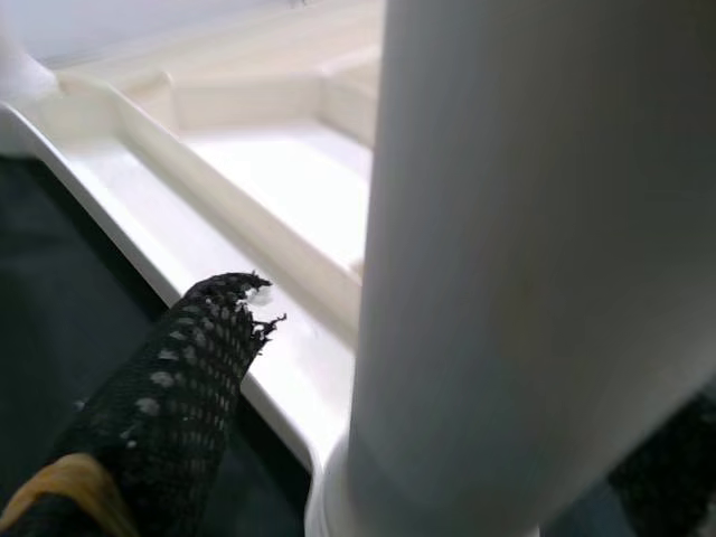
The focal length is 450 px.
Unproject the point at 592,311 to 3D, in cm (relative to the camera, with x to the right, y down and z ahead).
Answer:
(2.8, 0.6, 5.3)

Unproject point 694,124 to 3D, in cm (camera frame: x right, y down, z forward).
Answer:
(2.9, -1.2, 4.0)

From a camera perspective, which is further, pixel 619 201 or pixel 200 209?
pixel 200 209

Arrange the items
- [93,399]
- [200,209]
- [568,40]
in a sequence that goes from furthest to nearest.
[200,209]
[93,399]
[568,40]

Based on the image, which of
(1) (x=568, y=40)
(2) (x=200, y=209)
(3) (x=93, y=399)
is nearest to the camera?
(1) (x=568, y=40)

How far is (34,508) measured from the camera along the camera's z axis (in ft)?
0.168

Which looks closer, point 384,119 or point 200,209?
point 384,119

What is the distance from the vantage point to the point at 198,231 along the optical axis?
20.3 cm

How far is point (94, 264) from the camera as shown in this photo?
0.186 meters

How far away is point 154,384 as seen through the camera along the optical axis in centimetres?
6.1

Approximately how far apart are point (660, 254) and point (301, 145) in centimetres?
24.2

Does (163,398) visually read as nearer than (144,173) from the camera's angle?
Yes

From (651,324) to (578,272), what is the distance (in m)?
0.011

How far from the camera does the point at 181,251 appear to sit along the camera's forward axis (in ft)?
0.619

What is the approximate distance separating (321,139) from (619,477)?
0.241 meters

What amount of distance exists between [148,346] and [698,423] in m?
0.081

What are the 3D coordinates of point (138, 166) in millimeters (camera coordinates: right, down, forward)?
(-121, -53, 248)

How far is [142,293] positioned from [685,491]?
17.3 centimetres

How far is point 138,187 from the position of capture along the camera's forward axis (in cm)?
23.0

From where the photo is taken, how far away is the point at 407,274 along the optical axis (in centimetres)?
6.2

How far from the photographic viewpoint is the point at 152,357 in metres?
0.065

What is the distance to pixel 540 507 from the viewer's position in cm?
7.1
